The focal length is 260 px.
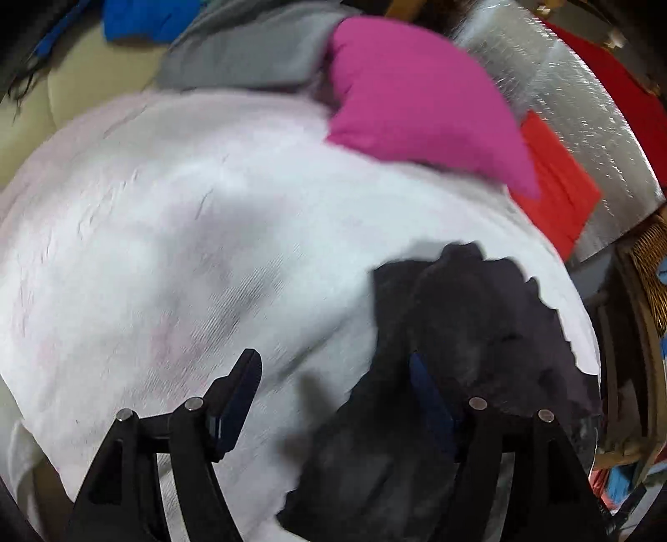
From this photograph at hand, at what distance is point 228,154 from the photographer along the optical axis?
0.228m

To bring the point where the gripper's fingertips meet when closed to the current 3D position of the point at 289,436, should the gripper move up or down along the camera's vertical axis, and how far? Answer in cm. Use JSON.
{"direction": "down", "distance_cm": 5.7}

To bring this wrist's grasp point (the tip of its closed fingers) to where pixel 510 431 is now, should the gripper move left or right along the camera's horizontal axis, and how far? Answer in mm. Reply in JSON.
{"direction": "right", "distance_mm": 55}

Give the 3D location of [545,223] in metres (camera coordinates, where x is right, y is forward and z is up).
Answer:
(0.625, 0.544, 0.181)

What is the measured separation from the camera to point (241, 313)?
15.9cm

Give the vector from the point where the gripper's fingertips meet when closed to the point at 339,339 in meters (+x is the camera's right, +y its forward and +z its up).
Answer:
(0.005, 0.046, -0.003)

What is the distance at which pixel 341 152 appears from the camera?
0.293m

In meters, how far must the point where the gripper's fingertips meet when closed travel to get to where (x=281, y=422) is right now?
0.058

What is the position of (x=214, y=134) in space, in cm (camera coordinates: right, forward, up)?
(-13.9, 23.9, 17.7)

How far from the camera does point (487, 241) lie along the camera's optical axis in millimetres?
342

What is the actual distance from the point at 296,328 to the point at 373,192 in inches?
7.24

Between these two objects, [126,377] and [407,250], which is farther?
[407,250]

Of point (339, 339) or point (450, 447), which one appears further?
point (339, 339)

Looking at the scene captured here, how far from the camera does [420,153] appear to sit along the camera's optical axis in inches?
11.88

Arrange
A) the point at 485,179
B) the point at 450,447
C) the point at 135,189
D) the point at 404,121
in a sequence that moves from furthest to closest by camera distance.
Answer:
the point at 485,179, the point at 404,121, the point at 135,189, the point at 450,447

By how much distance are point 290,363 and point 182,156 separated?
230 millimetres

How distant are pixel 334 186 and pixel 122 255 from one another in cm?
21.0

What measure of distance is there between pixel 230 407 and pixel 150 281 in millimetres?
127

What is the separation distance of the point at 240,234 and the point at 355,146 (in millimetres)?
209

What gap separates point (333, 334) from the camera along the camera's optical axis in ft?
0.578

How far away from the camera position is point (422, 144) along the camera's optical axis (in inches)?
11.37

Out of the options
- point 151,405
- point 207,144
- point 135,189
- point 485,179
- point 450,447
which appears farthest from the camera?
point 485,179

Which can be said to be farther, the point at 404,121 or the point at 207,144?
the point at 404,121

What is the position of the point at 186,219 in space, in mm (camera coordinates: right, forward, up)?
(-117, 176, 53)

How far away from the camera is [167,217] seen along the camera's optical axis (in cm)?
17.1

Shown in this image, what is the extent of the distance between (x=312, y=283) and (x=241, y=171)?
0.135 metres

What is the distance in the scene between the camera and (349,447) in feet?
0.344
